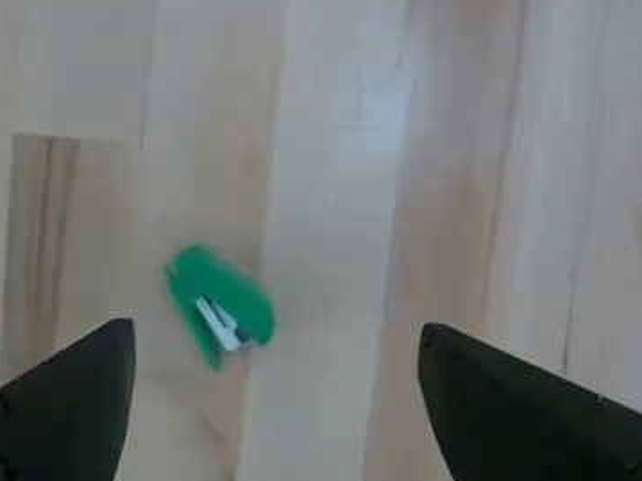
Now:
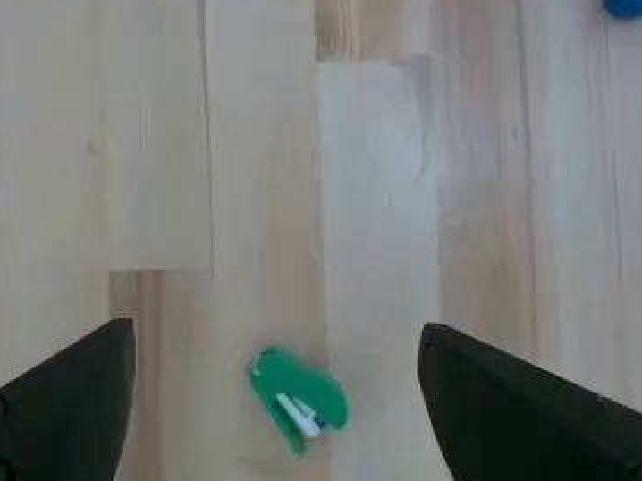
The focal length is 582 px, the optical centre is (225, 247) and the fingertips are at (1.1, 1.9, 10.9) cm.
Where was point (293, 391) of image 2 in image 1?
[214, 297]
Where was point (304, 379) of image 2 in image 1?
[229, 285]
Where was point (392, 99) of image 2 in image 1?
out of view
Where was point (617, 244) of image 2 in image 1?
[590, 181]
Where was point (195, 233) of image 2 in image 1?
[124, 100]
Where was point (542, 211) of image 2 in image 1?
[519, 133]
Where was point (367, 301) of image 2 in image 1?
[314, 205]
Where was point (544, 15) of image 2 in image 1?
out of view
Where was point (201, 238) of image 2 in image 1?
[130, 108]
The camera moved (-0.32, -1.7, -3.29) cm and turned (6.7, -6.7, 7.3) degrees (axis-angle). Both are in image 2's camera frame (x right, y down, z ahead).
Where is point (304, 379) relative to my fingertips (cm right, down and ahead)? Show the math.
Same point in image 1: (229, 285)
Lens distortion: small
Corrected for the turn = (229, 285) rotated by (-6.7, 6.7, -7.3) degrees = (307, 349)
Shift in y = 349 − 379 = -30 px
Pixels from centre = 349 − 247 = 102 px
Depth = (focal length × move down − pixels from centre × move ahead) / shift = (582 × (-1.7) − 102 × (-3.29)) / (-30) = (-989.4 − (-335.58)) / (-30) = -653.82 / (-30) = 21.8 cm
Right of the camera = (x − centre x) × depth / focal length = (304 − 225) × 21.8 / 582 = 3.0 cm
Down from the camera = (y − centre y) × depth / focal length = (379 − 247) × 21.8 / 582 = 4.9 cm
From the fingertips = (right, down, depth) − fingertips = (3.0, 4.9, 21.8) − (1.1, 1.9, 10.9) = (1.9, 3.0, 10.9) cm
Between the fingers? no
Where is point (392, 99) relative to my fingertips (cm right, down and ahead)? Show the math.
Same point in image 1: out of view, so can't triangulate
Depth ≈ 22.5 cm
Right of the camera = (x − centre x) × depth / focal length = (392 − 225) × 22.5 / 582 = 6.5 cm
Down from the camera = (y − centre y) × depth / focal length = (99 − 247) × 22.5 / 582 = -5.7 cm
From the fingertips = (right, down, depth) − fingertips = (6.5, -5.7, 22.5) − (1.1, 1.9, 10.9) = (5.4, -7.6, 11.6) cm
Between the fingers? no
